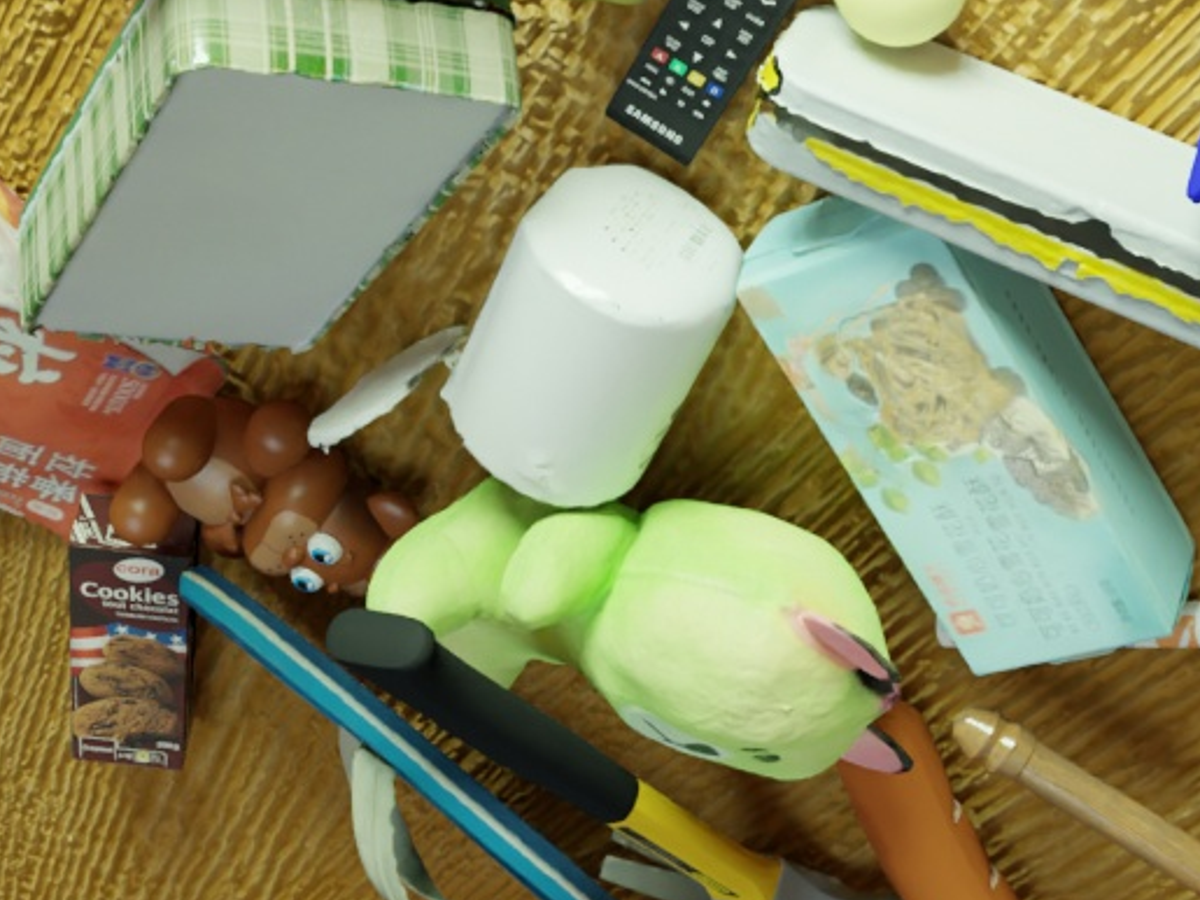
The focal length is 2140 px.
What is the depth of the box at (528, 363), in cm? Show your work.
Endpoints: (326, 448), (614, 165)
Real span ~ 14.1 cm
Span in pixels = sqrt((614 - 326)**2 + (448 - 165)**2) = 404 px
Depth = focal length * real span / span in pixels = 2140 * 14.1 / 404 = 74.7 cm
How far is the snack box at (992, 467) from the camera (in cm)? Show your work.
Endpoints: (830, 199), (1107, 654)
Real span ~ 17.5 cm
Span in pixels = sqrt((1107 - 830)**2 + (654 - 199)**2) = 533 px
Depth = focal length * real span / span in pixels = 2140 * 17.5 / 533 = 70.3 cm
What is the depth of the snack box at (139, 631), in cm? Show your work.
Endpoints: (107, 494), (99, 760)
Real span ~ 11.8 cm
Span in pixels = sqrt((107 - 99)**2 + (760 - 494)**2) = 266 px
Depth = focal length * real span / span in pixels = 2140 * 11.8 / 266 = 94.9 cm
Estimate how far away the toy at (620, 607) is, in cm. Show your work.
Endpoints: (368, 583), (902, 762)
Real span ~ 20.4 cm
Span in pixels = sqrt((902 - 368)**2 + (762 - 583)**2) = 563 px
Depth = focal length * real span / span in pixels = 2140 * 20.4 / 563 = 77.5 cm
